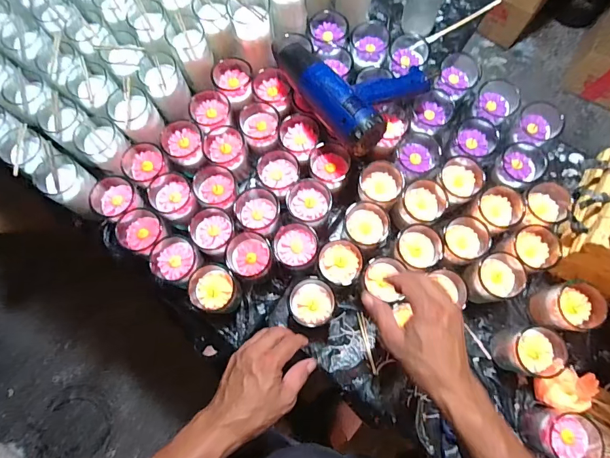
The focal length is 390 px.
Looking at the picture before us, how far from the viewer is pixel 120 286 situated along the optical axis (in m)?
1.364

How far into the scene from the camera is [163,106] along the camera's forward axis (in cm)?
70.0

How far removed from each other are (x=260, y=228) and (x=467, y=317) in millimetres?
374

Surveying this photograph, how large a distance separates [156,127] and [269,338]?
0.426 metres

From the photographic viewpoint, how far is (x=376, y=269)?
61.0cm

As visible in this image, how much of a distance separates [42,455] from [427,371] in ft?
4.516

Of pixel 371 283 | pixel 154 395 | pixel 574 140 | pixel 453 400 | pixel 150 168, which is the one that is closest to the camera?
pixel 453 400

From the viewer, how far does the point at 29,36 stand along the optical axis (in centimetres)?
68.7

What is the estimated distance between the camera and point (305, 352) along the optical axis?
0.644 metres

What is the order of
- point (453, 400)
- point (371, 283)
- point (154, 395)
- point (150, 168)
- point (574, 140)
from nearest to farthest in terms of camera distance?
point (453, 400), point (371, 283), point (150, 168), point (154, 395), point (574, 140)

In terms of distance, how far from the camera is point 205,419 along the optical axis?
420mm

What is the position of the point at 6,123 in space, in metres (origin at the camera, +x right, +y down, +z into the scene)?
(-0.486, -0.171, 0.642)

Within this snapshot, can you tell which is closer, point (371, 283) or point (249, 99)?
point (371, 283)

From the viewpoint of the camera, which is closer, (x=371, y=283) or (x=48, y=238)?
(x=371, y=283)

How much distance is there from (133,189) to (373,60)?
47.4cm

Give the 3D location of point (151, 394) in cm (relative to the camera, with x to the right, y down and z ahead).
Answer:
(-51.5, 55.7, 132.5)

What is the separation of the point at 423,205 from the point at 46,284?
51.56 inches

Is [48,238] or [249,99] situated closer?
[249,99]

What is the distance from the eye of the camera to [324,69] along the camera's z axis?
61.3 cm

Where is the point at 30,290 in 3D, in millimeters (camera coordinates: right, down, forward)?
(-930, 207, 1337)

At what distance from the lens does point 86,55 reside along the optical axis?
2.249 ft

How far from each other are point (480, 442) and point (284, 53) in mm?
586

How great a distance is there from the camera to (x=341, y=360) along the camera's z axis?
64.1cm
